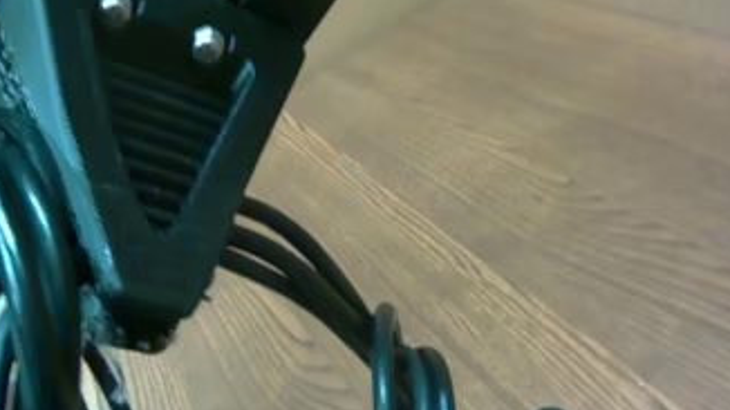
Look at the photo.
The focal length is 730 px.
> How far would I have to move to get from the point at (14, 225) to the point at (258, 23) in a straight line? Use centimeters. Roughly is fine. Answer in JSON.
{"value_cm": 7}
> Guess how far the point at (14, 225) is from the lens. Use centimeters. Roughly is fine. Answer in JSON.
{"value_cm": 11}
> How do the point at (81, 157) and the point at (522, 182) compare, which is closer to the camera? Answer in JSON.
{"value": "point at (81, 157)"}
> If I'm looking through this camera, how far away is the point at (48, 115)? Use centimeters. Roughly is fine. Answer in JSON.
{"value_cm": 12}
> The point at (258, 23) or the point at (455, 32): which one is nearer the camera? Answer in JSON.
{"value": "point at (258, 23)"}
